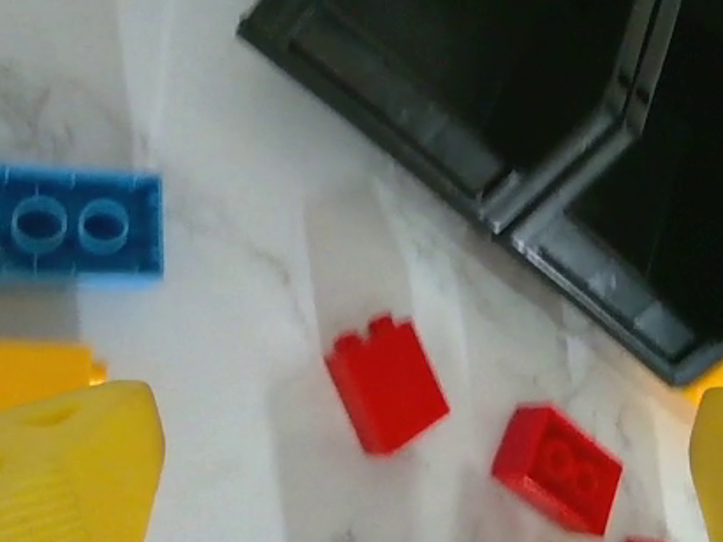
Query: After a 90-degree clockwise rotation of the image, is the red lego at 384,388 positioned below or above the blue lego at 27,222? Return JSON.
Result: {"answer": "below"}
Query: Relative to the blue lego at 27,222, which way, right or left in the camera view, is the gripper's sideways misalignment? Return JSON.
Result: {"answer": "right"}
